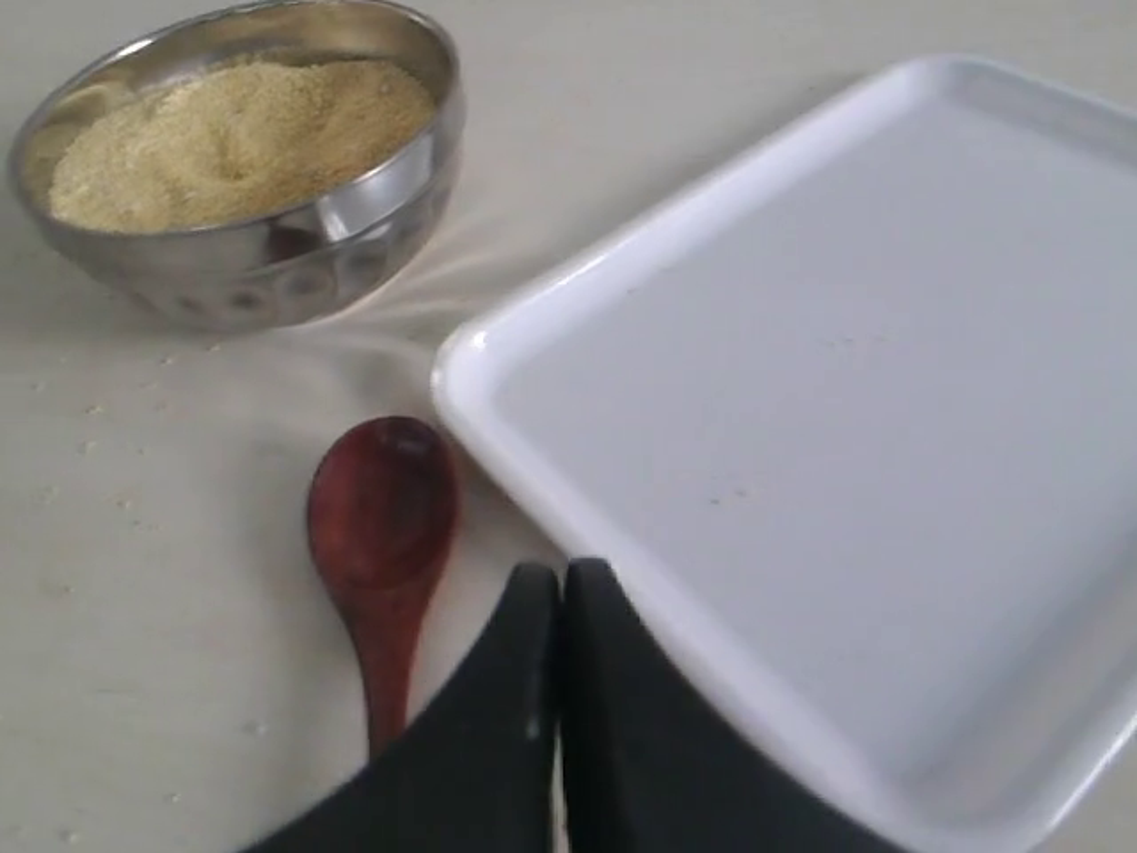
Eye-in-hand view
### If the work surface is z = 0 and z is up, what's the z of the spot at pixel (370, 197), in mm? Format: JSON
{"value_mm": 58}

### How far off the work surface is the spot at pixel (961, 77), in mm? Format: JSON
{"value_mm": 0}

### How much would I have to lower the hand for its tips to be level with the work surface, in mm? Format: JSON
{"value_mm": 86}

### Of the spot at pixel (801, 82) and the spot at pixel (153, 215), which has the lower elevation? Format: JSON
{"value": "spot at pixel (801, 82)"}

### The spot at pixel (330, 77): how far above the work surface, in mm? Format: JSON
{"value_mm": 44}

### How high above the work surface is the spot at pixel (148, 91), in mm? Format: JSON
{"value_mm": 51}

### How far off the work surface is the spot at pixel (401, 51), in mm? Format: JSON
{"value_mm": 53}

